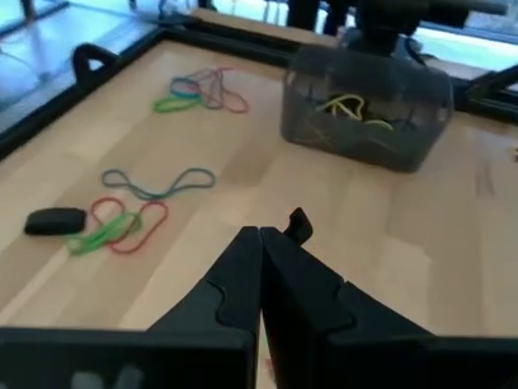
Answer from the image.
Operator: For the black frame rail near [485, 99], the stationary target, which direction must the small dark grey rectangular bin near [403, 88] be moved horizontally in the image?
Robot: right
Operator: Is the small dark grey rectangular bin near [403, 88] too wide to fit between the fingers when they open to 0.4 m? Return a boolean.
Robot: false
